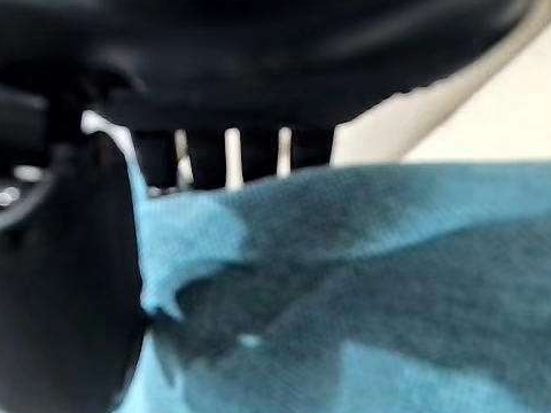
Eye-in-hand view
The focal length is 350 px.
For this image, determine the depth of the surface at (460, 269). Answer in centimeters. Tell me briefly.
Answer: The surface at (460, 269) lies at roughly 10.1 centimeters from the camera.
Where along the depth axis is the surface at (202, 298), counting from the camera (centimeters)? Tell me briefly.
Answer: In camera coordinates, the surface at (202, 298) has a depth of 9.8 centimeters.
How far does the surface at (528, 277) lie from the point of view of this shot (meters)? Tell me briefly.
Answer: From where the picture was taken, the surface at (528, 277) is about 0.100 meters away.
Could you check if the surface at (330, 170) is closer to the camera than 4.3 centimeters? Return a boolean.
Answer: false
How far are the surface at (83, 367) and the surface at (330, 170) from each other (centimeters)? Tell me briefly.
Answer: Between the surface at (83, 367) and the surface at (330, 170), the distance is 8.0 centimeters.
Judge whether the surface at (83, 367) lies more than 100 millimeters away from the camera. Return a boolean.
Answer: false
